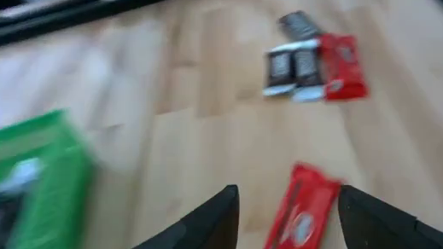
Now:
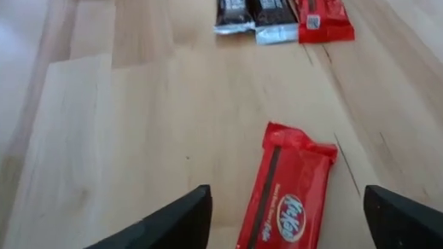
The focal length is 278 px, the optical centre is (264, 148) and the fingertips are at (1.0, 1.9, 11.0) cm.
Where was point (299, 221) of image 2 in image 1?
[308, 231]
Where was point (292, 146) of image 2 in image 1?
[309, 180]
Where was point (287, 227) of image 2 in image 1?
[299, 235]
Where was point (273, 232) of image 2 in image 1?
[289, 237]
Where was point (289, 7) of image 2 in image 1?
[319, 73]
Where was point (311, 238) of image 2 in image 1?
[314, 243]
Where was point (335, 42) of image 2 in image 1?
[352, 99]
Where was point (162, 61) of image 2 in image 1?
[228, 114]
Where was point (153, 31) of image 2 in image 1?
[223, 91]
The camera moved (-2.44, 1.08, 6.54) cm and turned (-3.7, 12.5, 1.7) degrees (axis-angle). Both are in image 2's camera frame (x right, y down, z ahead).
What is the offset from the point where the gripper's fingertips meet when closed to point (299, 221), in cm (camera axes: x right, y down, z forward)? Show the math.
Same point in image 1: (308, 231)
Lens distortion: small
Corrected for the turn = (308, 231) rotated by (3.7, -12.5, -1.7) degrees = (249, 211)
Disparity in x = 249 - 299 = -50 px
Pixels from centre = 249 - 264 = -15 px
Depth = (focal length * move right - pixels from centre * move ahead) / disparity = (278 * (-2.44) - (-15) * 6.54) / (-50) = (-678.32 - (-98.1)) / (-50) = -580.22 / (-50) = 11.6 cm
Right of the camera = (x - centre x) * depth / focal length = (299 - 264) * 11.6 / 278 = 1.5 cm
Down from the camera = (y - centre y) * depth / focal length = (221 - 148) * 11.6 / 278 = 3.0 cm
Offset = (right, down, depth) - fingertips = (1.5, 3.0, 11.6) - (1.0, 1.9, 11.0) = (0.5, 1.1, 0.6) cm
Between the fingers? maybe
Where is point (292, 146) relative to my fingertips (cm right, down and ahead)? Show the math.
Same point in image 1: (309, 180)
Lens distortion: small
Corrected for the turn = (309, 180) rotated by (3.7, -12.5, -1.7) degrees = (249, 161)
Disparity in x = 249 - 292 = -43 px
Pixels from centre = 249 - 264 = -15 px
Depth = (focal length * move right - pixels from centre * move ahead) / disparity = (278 * (-2.44) - (-15) * 6.54) / (-43) = (-678.32 - (-98.1)) / (-43) = -580.22 / (-43) = 13.5 cm
Right of the camera = (x - centre x) * depth / focal length = (292 - 264) * 13.5 / 278 = 1.4 cm
Down from the camera = (y - centre y) * depth / focal length = (146 - 148) * 13.5 / 278 = -0.1 cm
Offset = (right, down, depth) - fingertips = (1.4, -0.1, 13.5) - (1.0, 1.9, 11.0) = (0.4, -2.0, 2.5) cm
Between the fingers? no
